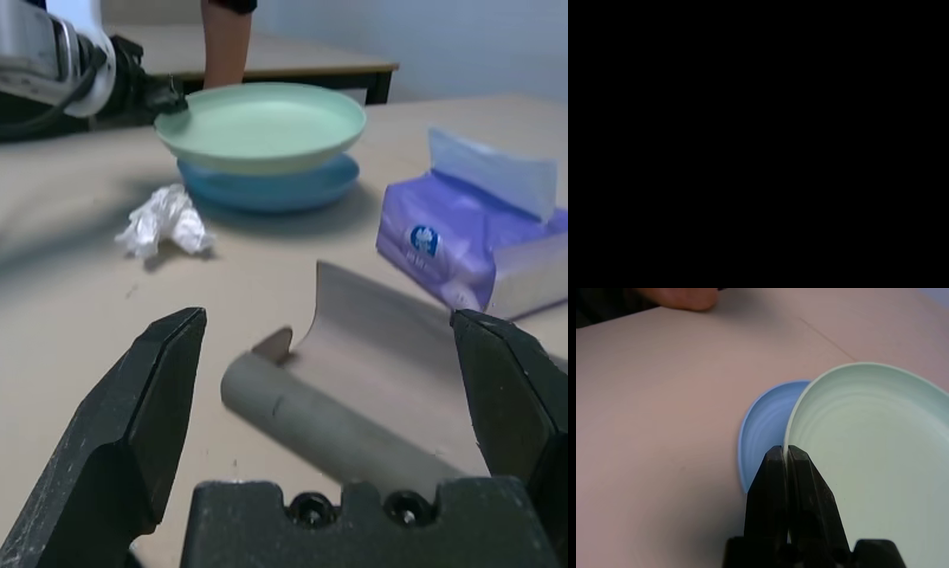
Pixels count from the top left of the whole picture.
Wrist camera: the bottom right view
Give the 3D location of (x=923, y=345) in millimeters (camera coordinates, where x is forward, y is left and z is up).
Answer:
(476, -336, 175)

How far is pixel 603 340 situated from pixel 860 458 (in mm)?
268

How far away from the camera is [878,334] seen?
439 millimetres

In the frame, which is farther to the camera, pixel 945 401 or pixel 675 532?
pixel 945 401

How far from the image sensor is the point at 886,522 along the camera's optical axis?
0.17m

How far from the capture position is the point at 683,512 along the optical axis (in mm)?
162

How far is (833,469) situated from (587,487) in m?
0.17

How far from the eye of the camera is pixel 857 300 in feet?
1.65

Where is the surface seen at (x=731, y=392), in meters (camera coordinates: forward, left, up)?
(0.240, 0.033, 0.037)

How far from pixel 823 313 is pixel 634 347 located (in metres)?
0.33

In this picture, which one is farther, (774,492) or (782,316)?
(782,316)

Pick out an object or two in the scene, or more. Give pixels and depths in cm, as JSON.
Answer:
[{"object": "pale blue plate", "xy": [760, 428], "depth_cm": 21.1}]

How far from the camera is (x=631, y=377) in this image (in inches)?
8.36

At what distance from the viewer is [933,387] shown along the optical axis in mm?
200

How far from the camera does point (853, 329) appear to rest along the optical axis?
1.359ft

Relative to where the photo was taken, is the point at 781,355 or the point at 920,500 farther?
the point at 781,355

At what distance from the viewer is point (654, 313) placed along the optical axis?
0.905ft

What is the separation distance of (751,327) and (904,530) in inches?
11.48
